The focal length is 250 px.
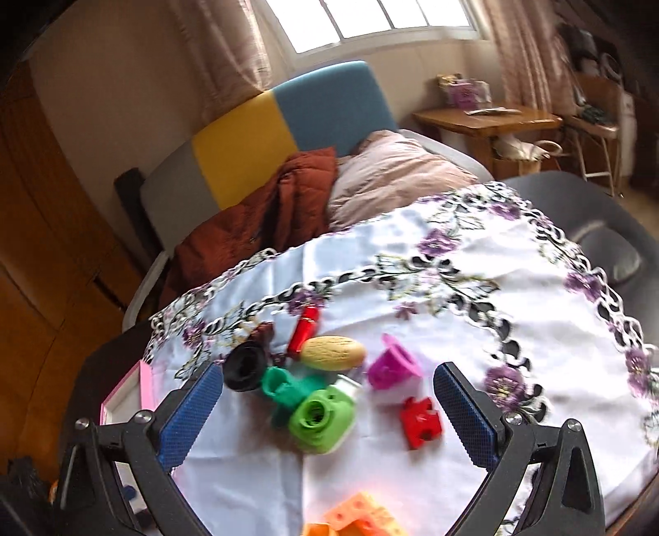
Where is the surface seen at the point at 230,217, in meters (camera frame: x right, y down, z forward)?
(-0.332, -0.240, 0.795)

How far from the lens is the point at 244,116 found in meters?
0.748

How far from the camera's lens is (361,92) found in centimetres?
70.8

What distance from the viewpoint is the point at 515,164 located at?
0.653 m

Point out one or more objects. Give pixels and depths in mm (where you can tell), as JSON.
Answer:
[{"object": "tan cob", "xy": [333, 353], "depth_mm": 258}, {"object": "orange holed block", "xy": [361, 523]}, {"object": "black ring", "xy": [245, 366]}, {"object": "flowered cloth", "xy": [473, 329], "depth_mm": 236}, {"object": "red tube", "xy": [304, 329], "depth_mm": 303}, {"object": "magenta cup", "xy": [391, 366], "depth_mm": 215}]

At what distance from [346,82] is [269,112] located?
302 mm

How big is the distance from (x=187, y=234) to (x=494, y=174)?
4.176 feet

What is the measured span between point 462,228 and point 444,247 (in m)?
0.054

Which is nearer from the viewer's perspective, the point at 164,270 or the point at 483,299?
the point at 483,299

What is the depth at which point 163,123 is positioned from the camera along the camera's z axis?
2.775ft

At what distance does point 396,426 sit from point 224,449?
0.645 feet

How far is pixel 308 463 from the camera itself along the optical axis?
20.1 centimetres

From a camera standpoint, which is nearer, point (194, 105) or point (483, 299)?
point (483, 299)

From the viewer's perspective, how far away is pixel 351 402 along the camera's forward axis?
0.212m

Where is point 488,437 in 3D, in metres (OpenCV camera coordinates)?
(0.050, 0.046, 0.057)

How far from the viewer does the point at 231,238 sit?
73.6 centimetres

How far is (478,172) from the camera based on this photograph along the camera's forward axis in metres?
0.470
